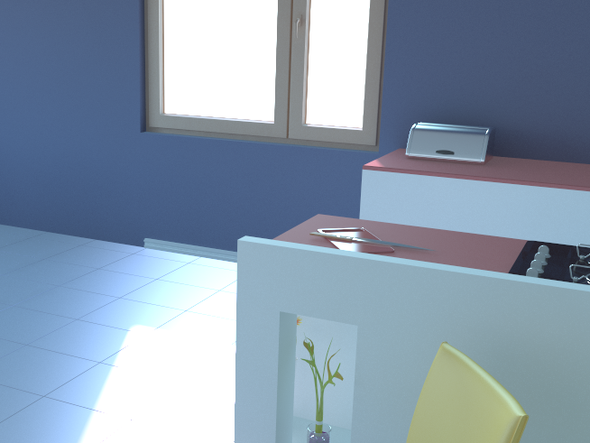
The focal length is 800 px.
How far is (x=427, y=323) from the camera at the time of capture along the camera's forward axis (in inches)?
77.5

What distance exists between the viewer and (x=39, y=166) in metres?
5.12

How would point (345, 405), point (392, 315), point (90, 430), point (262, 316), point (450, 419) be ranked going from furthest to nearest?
point (90, 430) → point (345, 405) → point (262, 316) → point (392, 315) → point (450, 419)

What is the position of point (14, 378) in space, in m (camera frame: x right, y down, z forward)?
(-1.10, 0.61, 3.05)

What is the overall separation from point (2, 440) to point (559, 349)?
5.87ft

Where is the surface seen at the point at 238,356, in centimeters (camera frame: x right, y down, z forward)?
(-16, 37, 220)

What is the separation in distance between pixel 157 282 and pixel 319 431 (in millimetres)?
2233

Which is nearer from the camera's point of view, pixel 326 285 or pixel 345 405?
pixel 326 285

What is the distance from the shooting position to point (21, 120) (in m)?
5.09

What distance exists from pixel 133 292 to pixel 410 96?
5.68ft

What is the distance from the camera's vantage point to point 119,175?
489 cm

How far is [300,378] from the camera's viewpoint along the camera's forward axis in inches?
100

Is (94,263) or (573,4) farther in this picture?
(94,263)

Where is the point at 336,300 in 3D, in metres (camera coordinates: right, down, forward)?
(0.10, 0.20, 2.05)

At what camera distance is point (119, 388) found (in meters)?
3.01

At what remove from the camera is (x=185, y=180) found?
471 cm

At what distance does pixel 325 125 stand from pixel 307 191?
14.6 inches

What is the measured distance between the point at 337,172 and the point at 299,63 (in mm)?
620

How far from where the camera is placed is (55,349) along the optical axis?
3336 mm

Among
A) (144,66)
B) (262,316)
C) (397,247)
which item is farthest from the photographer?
(144,66)

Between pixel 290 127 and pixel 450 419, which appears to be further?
pixel 290 127

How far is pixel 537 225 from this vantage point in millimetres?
3403

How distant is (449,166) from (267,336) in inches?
70.7
